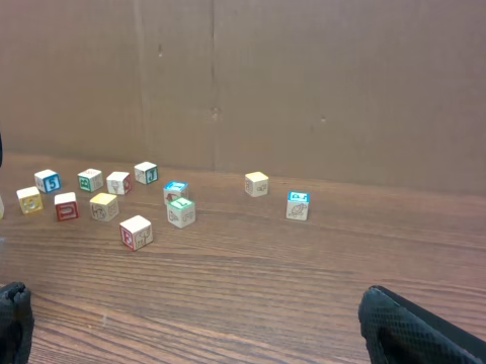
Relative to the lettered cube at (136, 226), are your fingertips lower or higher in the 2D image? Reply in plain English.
The fingertips are lower in the 2D image.
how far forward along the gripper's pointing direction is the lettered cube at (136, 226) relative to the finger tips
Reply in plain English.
Only counting the approach direction, the lettered cube at (136, 226) is forward of the fingertip plane by 11.3 inches.
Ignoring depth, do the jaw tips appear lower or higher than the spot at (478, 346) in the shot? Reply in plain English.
The jaw tips are higher in the shot.
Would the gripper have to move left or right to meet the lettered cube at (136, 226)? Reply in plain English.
Horizontally, the lettered cube at (136, 226) is offset from the gripper to the left.
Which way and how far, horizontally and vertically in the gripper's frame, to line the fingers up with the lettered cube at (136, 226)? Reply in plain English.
Aligning the claw with the lettered cube at (136, 226) in the gripper frame takes 3.5 inches to the left and 6.2 inches down.
